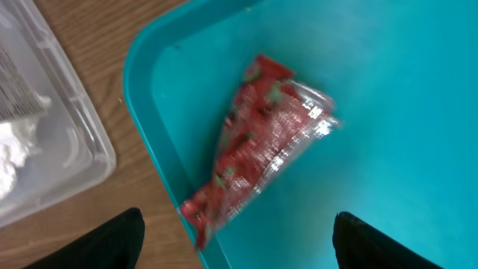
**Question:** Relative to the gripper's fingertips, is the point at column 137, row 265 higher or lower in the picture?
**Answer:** In the picture, the point at column 137, row 265 appears lower than the gripper's fingertips.

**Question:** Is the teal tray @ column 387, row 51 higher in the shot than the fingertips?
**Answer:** Yes.

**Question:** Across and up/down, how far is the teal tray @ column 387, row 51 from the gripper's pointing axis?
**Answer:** Move the gripper 9.3 centimeters to the right and 5.3 centimeters up.

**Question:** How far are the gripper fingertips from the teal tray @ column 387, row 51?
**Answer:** That's about 13.9 centimeters.

